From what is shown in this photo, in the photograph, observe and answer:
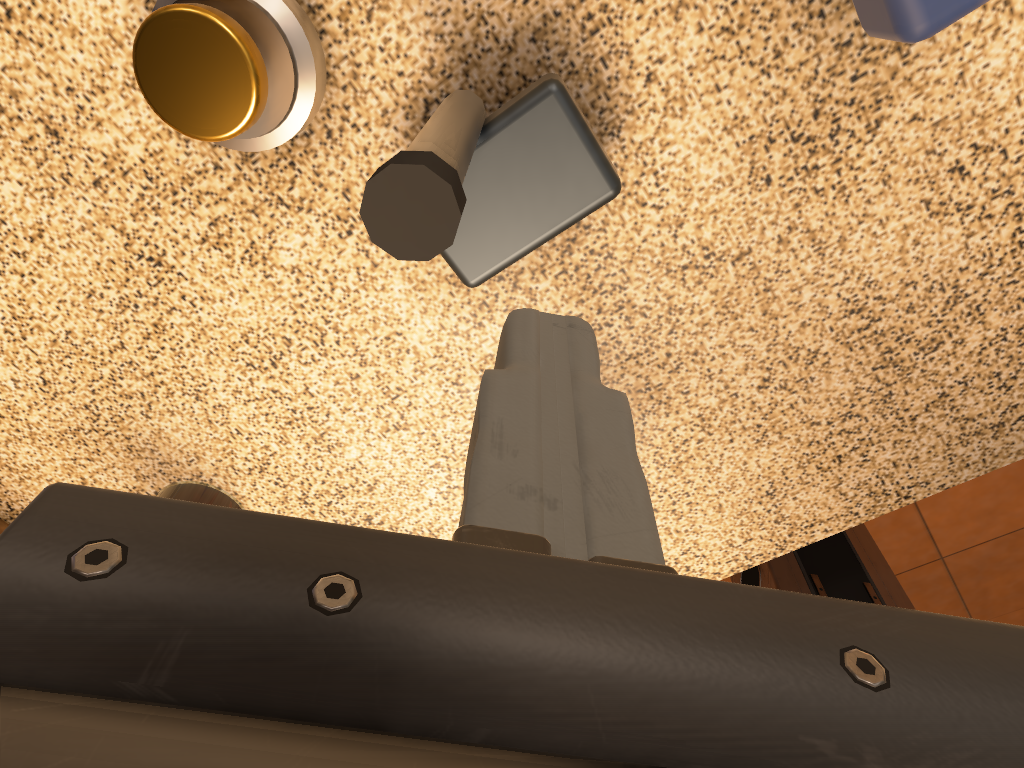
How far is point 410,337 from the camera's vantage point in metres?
0.515

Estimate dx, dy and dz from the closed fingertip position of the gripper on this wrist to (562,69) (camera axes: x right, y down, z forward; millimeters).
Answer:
(25, -191, 257)

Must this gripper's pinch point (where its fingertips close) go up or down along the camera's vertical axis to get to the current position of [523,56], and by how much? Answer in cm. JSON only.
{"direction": "up", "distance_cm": 19.7}

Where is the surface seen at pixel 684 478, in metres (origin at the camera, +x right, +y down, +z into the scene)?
(0.155, 0.085, 0.583)

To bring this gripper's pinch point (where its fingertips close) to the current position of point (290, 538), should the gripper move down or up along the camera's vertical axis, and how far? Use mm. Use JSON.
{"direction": "down", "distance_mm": 23}

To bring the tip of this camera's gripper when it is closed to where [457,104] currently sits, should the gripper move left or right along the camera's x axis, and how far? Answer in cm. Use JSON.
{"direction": "left", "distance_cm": 3.6}

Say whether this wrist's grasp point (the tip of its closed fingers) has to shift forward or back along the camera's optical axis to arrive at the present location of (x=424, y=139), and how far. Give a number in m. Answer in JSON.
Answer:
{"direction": "forward", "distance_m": 0.118}

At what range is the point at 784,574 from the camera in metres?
0.940

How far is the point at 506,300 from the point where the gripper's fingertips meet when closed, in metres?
0.348

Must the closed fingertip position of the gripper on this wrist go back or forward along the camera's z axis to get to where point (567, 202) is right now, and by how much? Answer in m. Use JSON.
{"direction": "forward", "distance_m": 0.242}

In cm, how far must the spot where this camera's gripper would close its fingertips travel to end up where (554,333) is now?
1.4

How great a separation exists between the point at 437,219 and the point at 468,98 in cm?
17.4

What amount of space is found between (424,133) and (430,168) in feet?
0.236

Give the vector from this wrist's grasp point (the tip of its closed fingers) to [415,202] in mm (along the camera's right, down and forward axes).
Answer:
(-41, -55, 73)

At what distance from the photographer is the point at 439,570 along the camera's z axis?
6.3 centimetres

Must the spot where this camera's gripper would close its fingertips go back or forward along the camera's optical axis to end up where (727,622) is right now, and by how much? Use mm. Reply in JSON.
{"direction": "back", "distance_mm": 89}

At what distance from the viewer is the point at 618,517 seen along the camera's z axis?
0.092 metres

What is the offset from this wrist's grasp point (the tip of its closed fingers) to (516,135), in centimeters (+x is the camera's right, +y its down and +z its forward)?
(-0.5, -13.5, 22.2)

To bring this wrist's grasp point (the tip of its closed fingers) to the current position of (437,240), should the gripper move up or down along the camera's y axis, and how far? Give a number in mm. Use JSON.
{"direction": "up", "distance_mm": 43}
